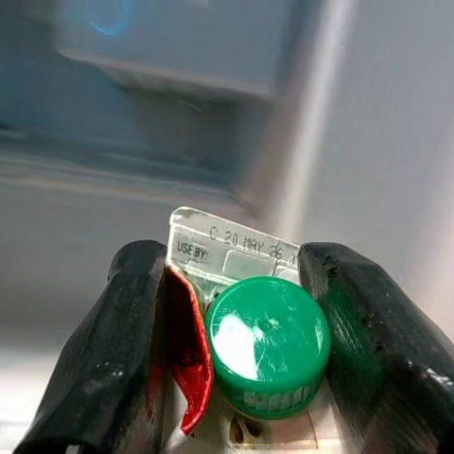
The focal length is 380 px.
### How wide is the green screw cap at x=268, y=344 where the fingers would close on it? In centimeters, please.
2 cm

